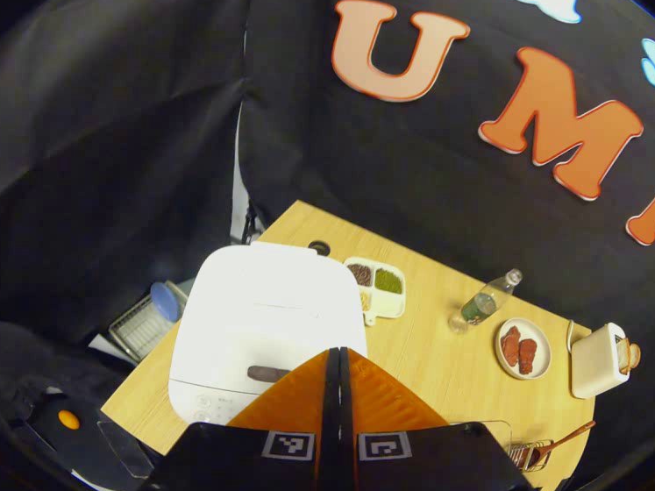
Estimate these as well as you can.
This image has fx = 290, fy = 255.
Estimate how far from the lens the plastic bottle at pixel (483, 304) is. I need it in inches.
18.3 in
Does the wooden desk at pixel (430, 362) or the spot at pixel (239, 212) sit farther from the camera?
The spot at pixel (239, 212)
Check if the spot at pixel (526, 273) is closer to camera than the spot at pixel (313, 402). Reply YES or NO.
NO
